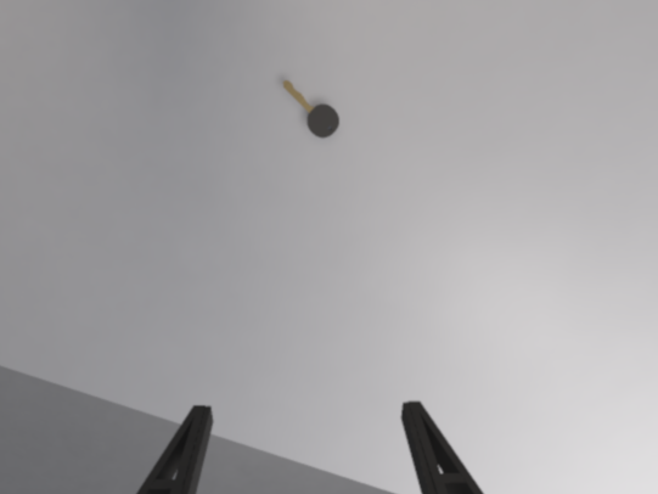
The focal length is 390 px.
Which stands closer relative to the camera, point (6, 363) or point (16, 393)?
point (6, 363)

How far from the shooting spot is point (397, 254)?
399 mm

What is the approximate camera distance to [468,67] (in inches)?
12.92

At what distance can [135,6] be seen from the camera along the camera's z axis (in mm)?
287

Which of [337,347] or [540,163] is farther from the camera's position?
[337,347]

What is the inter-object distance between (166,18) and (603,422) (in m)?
0.667

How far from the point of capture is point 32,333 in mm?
404

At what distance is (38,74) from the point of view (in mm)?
301

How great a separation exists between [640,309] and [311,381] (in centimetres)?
37.5

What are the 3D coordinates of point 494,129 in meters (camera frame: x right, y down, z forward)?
(0.148, -0.106, 0.353)

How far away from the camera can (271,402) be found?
1.540 feet

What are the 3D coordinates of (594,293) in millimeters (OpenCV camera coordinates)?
(285, 50, 438)

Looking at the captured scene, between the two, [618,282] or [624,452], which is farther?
[624,452]

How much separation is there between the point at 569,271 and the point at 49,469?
202.6 centimetres

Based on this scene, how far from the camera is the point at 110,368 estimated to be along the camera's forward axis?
43.0cm

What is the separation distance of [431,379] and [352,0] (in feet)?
1.321

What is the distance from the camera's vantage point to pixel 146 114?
32.1cm

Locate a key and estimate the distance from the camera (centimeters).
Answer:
(316,114), 33.0 centimeters
